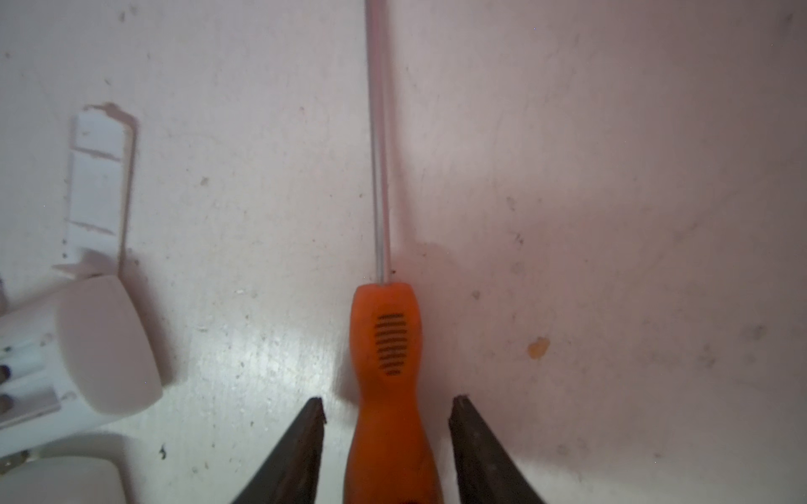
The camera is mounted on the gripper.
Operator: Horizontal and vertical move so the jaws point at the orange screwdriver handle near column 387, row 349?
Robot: 0.1 centimetres to the right; 2.7 centimetres up
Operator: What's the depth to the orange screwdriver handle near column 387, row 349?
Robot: 8.2 centimetres
